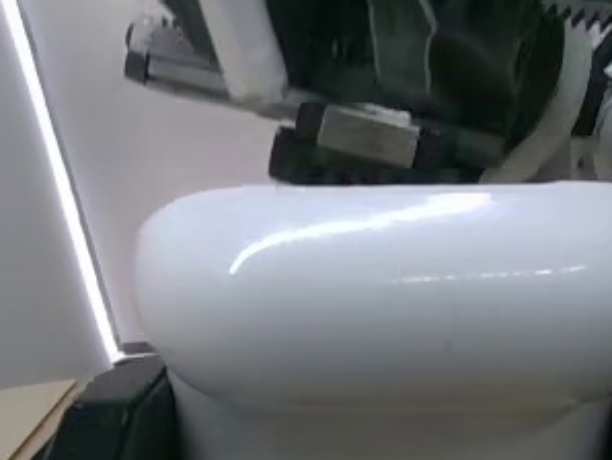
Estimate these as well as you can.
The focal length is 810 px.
Operator: What's the z-distance of the point at (541, 315) from the camera? (Unit: millimetres)
Robot: 71
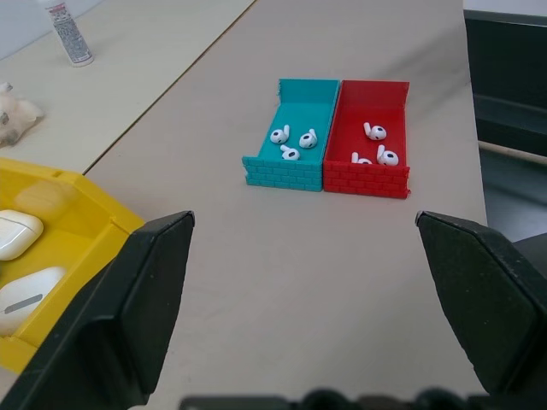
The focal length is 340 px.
Operator: What's the z-distance of the point at (232, 375) from the camera? (Unit: millimetres)
Robot: 209
